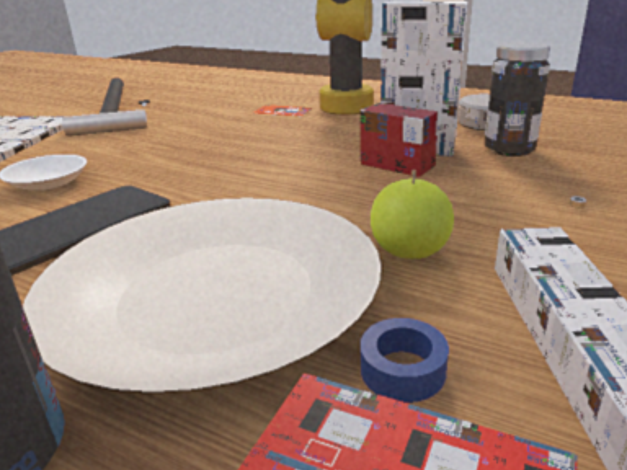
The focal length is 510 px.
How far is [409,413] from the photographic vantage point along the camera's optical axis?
0.243 metres

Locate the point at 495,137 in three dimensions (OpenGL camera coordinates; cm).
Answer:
(22.3, 11.9, -60.3)

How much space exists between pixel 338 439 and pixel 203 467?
6.8 centimetres

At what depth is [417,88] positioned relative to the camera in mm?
590

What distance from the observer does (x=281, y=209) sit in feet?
1.480

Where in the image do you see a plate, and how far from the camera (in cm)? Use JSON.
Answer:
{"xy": [201, 294], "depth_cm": 37.0}

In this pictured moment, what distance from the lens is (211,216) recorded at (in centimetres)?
45.4

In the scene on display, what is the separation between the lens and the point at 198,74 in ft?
3.791

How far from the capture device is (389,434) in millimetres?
233

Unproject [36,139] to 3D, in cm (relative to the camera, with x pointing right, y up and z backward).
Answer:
(-37.9, 13.2, -72.6)

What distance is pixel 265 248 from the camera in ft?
1.393

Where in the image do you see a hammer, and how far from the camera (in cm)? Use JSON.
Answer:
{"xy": [106, 116], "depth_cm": 74.9}

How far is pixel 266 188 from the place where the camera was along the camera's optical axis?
21.64 inches

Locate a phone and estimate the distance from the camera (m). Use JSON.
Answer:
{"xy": [72, 226], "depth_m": 0.470}
